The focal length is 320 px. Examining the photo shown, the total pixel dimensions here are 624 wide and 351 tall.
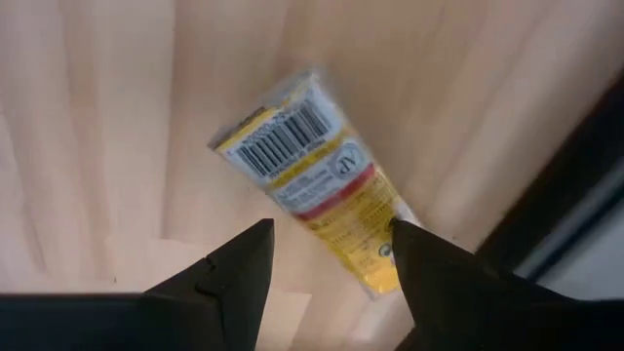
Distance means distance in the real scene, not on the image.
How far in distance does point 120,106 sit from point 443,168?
112mm

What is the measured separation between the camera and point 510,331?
5.4 centimetres

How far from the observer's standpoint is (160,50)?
0.09 meters

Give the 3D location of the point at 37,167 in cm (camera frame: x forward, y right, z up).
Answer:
(10.9, -9.5, 0.4)

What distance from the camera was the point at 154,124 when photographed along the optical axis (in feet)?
0.34

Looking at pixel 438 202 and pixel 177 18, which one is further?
pixel 438 202

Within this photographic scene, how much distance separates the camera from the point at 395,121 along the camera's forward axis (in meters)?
0.10

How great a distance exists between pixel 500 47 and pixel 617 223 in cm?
7.9

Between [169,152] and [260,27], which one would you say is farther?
[169,152]

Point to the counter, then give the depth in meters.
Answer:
(118, 116), 0.100 meters

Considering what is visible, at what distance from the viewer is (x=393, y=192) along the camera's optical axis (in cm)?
10.3

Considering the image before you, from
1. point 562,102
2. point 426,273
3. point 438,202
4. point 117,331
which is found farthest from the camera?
point 438,202

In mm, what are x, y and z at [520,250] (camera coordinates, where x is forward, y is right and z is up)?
(123, 83, -28)

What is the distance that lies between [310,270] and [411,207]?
53 mm

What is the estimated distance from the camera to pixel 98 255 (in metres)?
0.13

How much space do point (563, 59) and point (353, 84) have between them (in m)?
0.06

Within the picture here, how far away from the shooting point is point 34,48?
0.289ft

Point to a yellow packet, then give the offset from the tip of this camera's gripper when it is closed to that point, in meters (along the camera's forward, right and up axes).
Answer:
[314,180], offset (-0.017, -0.009, 0.018)

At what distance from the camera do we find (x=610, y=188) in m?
0.10
